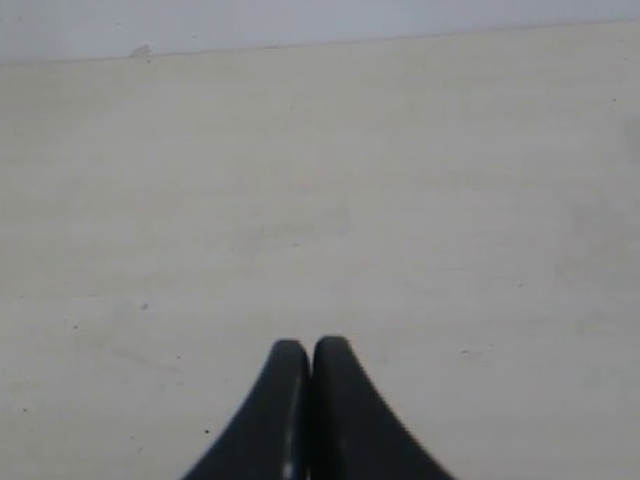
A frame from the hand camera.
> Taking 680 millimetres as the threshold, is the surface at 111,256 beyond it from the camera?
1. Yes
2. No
2.
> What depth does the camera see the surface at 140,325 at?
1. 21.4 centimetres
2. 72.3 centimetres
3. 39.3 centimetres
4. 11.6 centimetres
3.
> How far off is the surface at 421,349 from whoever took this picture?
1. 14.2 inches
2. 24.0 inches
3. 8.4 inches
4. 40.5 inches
1.
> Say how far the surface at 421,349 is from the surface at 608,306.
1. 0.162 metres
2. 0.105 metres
2.
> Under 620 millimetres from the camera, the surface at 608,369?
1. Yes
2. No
1.
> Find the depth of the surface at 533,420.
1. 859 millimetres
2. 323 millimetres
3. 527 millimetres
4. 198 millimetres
2.
